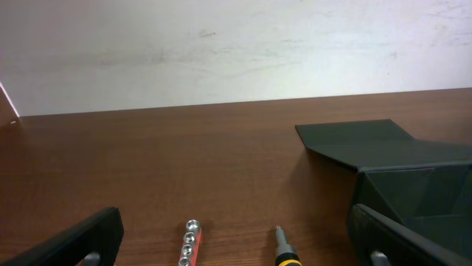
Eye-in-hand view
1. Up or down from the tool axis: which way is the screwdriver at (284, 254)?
down
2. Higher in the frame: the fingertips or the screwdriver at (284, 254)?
the fingertips
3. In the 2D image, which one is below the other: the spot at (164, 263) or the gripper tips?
the spot at (164, 263)
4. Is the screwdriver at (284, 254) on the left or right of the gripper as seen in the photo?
right
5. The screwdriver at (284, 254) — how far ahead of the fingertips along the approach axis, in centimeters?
9
